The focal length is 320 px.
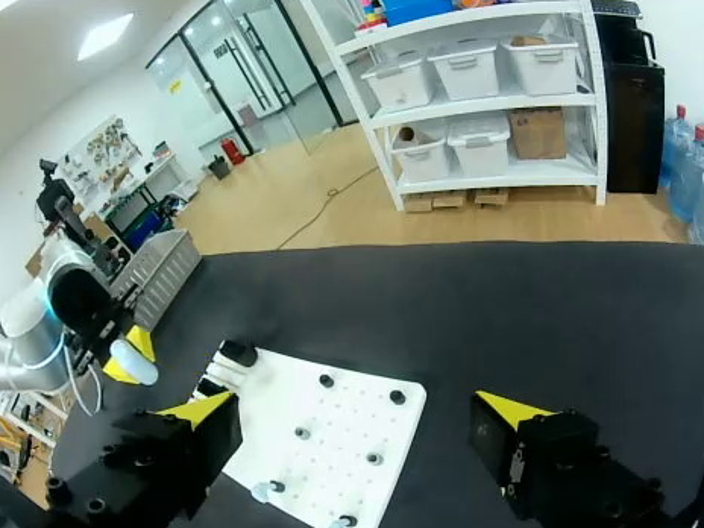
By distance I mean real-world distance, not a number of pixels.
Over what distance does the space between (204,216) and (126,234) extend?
3.298 ft

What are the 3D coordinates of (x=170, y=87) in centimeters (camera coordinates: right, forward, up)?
(-271.2, 369.5, 267.3)

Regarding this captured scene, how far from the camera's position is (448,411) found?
0.247 m

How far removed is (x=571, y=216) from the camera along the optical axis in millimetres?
1269

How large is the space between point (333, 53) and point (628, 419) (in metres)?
1.591

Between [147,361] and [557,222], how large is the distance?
158.1 centimetres

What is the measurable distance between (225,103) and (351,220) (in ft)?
10.414

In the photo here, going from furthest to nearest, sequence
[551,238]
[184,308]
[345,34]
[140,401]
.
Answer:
[345,34], [551,238], [184,308], [140,401]

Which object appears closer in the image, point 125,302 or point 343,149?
point 125,302

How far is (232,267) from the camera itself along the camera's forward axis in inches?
23.12

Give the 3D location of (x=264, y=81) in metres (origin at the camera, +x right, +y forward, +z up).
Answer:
(-1.090, 3.403, 2.267)

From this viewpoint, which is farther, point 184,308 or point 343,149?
point 343,149

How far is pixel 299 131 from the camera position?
3673 mm

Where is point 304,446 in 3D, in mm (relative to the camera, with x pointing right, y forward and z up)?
(-48, 269, -173)

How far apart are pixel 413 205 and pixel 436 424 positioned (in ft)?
5.293

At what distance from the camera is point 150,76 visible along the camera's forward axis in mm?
3561

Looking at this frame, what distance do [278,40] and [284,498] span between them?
12.574 feet

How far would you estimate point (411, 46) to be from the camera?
4.944 ft

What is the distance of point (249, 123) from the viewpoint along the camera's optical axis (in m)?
3.951

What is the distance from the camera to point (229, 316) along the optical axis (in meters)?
0.480

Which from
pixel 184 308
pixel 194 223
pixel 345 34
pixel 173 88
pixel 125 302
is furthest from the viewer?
pixel 173 88

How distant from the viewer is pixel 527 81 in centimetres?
100.2

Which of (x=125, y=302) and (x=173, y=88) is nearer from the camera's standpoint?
(x=125, y=302)
